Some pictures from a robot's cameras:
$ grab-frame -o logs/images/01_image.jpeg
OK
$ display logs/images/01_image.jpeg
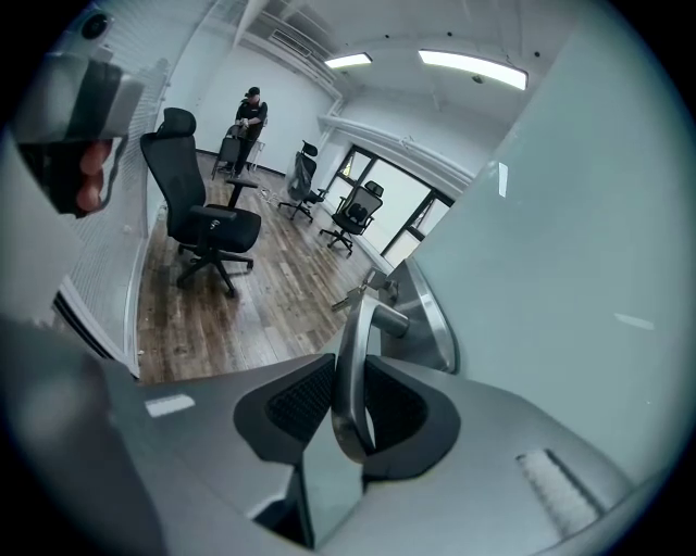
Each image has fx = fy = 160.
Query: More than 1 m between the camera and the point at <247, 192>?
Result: yes
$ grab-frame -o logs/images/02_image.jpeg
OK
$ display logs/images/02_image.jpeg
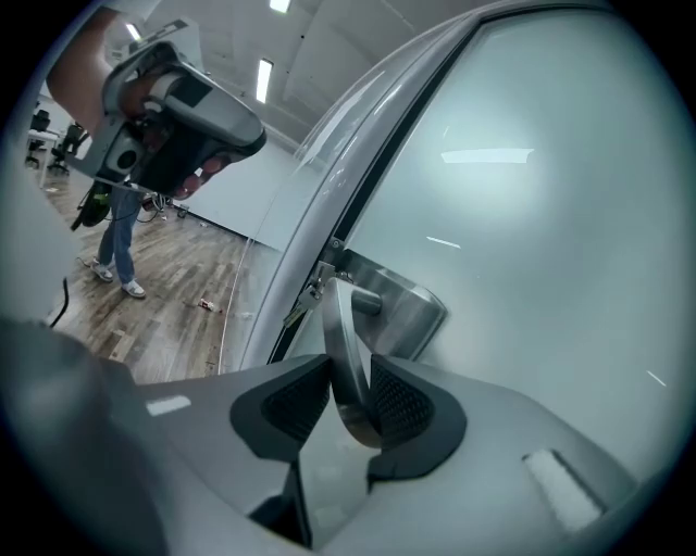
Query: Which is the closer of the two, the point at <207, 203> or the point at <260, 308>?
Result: the point at <260, 308>
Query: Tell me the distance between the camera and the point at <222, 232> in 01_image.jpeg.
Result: 0.81 m
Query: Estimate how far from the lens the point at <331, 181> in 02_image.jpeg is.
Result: 0.21 m
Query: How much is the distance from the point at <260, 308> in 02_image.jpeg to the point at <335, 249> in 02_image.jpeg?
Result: 0.16 m
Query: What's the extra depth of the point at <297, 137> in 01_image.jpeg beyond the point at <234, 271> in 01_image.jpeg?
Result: 1.90 m
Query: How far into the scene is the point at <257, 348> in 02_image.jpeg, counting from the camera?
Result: 0.24 m
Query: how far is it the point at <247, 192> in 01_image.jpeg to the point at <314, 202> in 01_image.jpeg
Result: 1.16 m
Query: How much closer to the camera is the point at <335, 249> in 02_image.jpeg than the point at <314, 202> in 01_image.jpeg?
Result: 2.17 m
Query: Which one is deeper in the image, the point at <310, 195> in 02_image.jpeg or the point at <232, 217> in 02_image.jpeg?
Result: the point at <232, 217> in 02_image.jpeg
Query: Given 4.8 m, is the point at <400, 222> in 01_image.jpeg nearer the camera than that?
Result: yes
